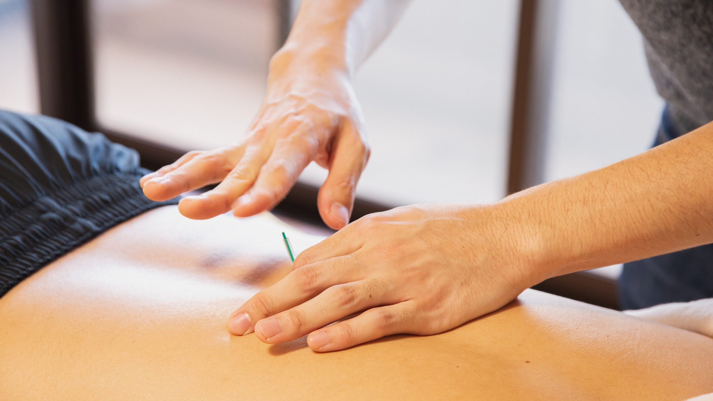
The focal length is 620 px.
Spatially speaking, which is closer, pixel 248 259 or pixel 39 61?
pixel 248 259

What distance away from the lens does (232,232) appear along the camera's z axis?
3.67 feet

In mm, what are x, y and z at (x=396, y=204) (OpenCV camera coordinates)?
(171, 16, 2666)

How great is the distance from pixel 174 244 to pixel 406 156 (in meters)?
1.76

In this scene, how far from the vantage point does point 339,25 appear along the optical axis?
4.33ft

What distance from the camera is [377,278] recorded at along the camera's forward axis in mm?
828

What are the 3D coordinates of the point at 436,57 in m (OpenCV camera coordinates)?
(0.32, -0.57, 2.48)

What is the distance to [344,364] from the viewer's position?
0.77 metres

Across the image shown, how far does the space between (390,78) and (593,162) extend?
890 millimetres

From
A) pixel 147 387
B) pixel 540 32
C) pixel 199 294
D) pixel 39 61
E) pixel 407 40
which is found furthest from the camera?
pixel 39 61

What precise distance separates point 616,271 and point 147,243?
5.72 feet

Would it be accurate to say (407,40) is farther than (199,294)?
Yes

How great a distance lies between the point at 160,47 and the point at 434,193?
1631mm

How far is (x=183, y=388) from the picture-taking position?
2.40 feet

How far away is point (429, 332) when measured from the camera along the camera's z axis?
85 cm

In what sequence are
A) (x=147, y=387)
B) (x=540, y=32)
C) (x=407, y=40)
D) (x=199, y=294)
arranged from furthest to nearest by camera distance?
(x=407, y=40) > (x=540, y=32) > (x=199, y=294) > (x=147, y=387)

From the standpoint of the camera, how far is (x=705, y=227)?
0.81 meters

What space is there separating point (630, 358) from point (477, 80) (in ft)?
5.70

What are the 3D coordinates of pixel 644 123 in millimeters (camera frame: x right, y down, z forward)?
(984, -262, 2129)

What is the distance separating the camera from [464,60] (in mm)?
2414

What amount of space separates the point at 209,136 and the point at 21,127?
6.94 feet

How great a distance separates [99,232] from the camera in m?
1.07
